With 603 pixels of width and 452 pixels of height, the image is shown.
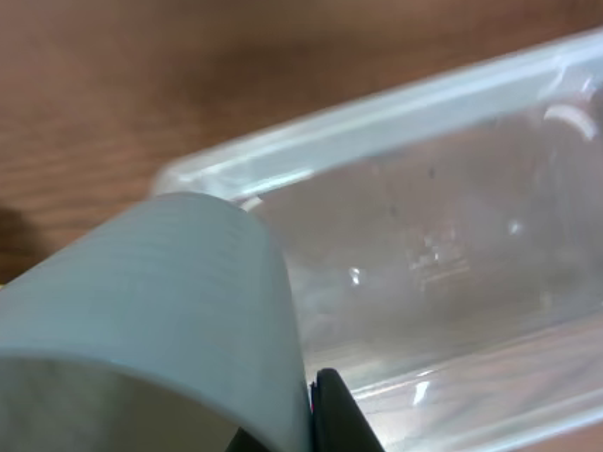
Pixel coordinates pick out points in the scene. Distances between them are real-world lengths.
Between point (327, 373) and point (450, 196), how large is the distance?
0.267 metres

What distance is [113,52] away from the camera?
0.325 metres

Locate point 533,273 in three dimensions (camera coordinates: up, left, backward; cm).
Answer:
(-3.5, -16.7, -33.0)

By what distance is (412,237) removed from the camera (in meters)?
0.328

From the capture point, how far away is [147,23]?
0.327 meters

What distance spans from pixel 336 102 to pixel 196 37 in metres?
0.110

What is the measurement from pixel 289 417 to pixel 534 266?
309mm

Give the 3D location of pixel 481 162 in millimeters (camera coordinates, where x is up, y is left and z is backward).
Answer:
(46, -129, -331)

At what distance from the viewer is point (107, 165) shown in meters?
0.324

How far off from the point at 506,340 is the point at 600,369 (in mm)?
73

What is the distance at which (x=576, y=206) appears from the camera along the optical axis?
0.333 metres

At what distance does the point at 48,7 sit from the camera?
1.064 feet

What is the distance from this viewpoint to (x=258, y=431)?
0.065 m

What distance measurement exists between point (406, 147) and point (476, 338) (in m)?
0.146

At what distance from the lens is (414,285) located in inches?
12.89

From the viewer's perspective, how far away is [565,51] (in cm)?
33.5

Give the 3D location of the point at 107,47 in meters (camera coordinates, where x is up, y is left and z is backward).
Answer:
(0.128, 0.139, -0.325)

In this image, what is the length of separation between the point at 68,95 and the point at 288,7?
0.556ft
